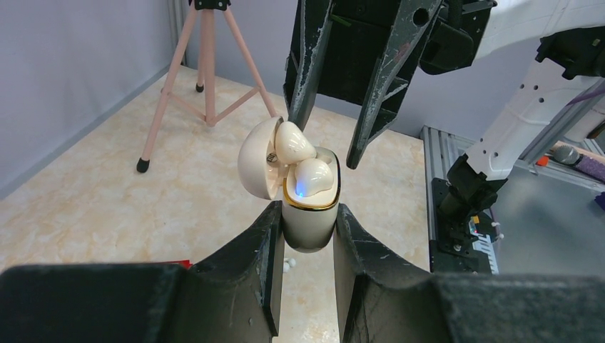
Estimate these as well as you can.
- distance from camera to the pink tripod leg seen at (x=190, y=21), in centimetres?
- 48.5 cm, roughly.
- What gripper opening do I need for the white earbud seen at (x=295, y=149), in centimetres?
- Around 1.3 cm across.
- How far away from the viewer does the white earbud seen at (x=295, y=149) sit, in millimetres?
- Its depth is about 124 mm.
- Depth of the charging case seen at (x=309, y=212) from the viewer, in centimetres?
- It's about 11.2 cm away.
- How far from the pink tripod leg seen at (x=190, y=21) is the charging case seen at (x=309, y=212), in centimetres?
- Estimated: 48.7 cm.
